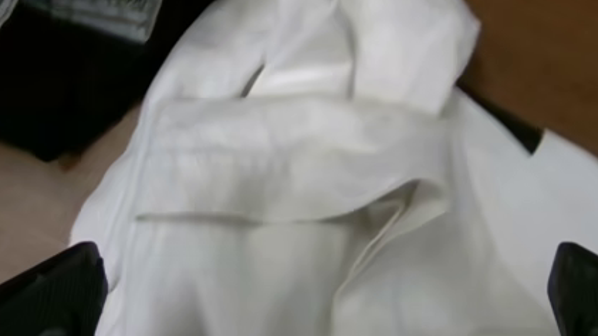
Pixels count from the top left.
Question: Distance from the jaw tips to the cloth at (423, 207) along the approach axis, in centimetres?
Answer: Roughly 6.7 centimetres.

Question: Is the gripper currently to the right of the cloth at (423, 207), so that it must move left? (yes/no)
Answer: No.

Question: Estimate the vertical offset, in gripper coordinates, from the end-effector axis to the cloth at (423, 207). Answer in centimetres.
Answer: Down by 3.8 centimetres.

